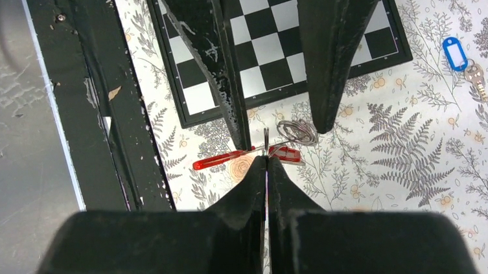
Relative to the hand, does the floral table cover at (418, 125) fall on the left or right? Easy: right.
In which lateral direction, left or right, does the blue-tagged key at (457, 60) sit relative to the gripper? The answer is right.
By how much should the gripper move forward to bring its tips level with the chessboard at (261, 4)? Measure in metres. 0.282 metres.
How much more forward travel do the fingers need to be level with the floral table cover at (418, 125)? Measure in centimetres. 16.4 centimetres along the approach axis.
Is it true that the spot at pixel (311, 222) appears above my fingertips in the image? No.
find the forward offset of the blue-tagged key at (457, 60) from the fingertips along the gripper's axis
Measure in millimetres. 230 millimetres from the fingertips.
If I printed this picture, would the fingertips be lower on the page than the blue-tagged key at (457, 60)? Yes.
